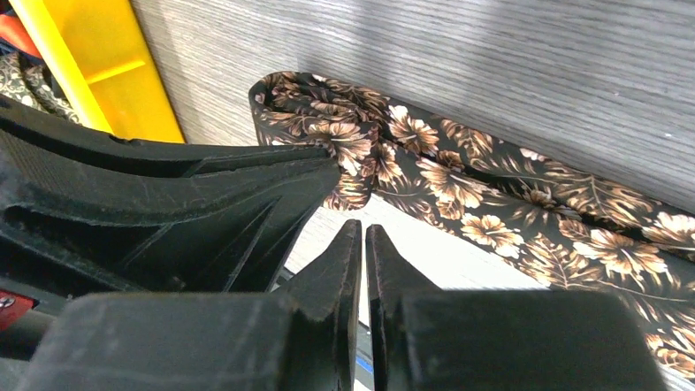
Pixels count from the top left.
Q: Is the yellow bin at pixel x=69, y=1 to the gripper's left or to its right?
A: Left
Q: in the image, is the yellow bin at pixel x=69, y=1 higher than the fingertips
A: Yes
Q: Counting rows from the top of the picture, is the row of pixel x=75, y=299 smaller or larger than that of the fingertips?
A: Larger
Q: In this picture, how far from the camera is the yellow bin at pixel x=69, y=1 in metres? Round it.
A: Roughly 0.22 metres
